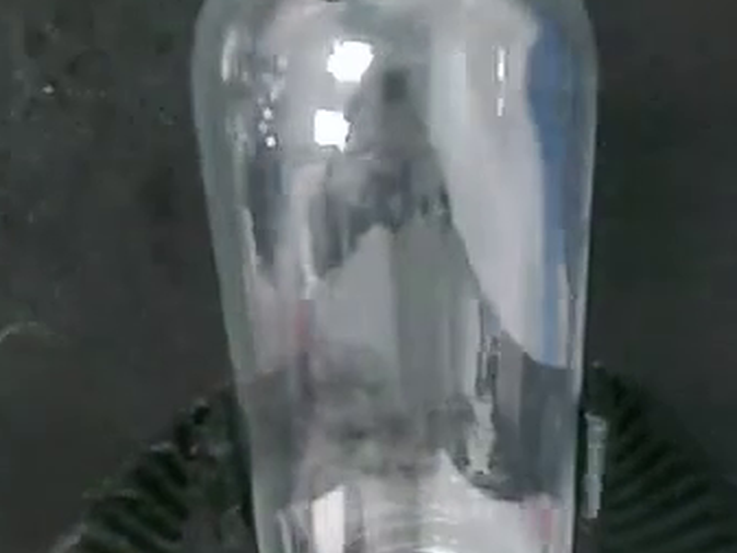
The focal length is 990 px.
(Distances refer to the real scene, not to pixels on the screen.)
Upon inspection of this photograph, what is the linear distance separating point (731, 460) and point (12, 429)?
0.116 meters

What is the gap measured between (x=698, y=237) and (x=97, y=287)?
0.089 metres

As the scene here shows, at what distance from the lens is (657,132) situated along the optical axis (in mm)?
138

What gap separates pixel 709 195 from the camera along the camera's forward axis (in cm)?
14.1

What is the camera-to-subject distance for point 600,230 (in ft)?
0.474

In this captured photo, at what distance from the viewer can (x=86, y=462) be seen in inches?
6.44

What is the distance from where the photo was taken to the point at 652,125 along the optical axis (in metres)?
0.138

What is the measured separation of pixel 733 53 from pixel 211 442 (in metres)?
0.086

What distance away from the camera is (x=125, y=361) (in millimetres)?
156

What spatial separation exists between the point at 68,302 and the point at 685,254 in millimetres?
92

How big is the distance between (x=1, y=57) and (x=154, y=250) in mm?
33

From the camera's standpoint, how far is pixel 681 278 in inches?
5.78

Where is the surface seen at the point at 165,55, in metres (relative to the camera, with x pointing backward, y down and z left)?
(-0.135, -0.030, 0.027)

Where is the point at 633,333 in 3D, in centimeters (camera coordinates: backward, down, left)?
(-15.1, 0.9, -4.1)

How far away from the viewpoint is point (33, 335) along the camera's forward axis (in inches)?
6.06

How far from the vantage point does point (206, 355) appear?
6.09 inches

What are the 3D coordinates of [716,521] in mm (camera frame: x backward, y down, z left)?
(-100, 25, -35)
